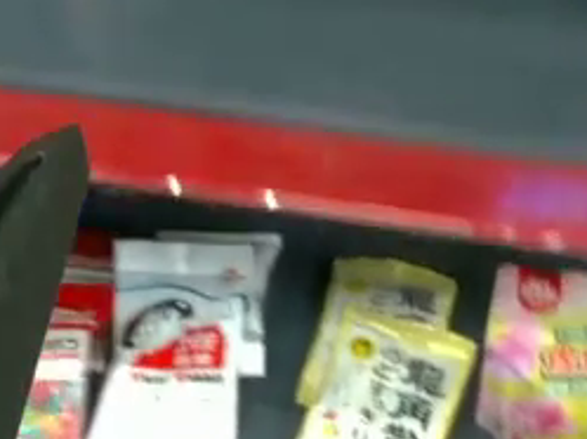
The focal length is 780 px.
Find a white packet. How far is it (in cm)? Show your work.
Pixel: (168, 404)
Edge pixels: (113, 348), (235, 358)
Span in the image = sqrt((235 - 113)^2 + (358 - 348)^2) = 122 px
Physical span: about 11.7 cm
Depth = focal length * physical span / span in the image = 780 * 11.7 / 122 = 74.8 cm
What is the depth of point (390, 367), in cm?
75.0
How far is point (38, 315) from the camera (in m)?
0.107
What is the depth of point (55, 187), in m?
0.114
